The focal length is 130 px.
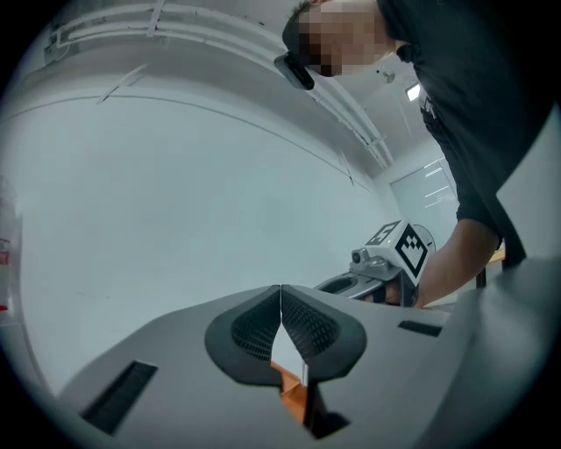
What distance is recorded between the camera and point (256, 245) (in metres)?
0.57

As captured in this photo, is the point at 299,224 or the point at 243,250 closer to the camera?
the point at 243,250

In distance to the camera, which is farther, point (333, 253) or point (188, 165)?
point (333, 253)

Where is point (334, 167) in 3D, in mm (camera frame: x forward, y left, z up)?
(1302, -573, 612)

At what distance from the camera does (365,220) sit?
1.36 metres

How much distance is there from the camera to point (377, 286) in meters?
0.13

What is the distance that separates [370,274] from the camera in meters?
0.16

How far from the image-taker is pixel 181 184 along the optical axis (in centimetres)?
45.5

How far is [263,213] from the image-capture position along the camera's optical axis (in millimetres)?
637

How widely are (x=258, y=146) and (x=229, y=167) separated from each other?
0.28 metres

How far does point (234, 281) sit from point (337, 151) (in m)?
1.91

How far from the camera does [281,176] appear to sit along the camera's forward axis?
2.587 ft

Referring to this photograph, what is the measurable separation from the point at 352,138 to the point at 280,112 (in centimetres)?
182.2

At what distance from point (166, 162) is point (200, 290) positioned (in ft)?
1.78

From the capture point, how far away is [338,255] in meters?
0.87

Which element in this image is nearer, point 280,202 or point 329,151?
point 280,202

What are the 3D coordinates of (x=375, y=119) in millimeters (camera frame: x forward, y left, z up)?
(1671, -1666, 1841)
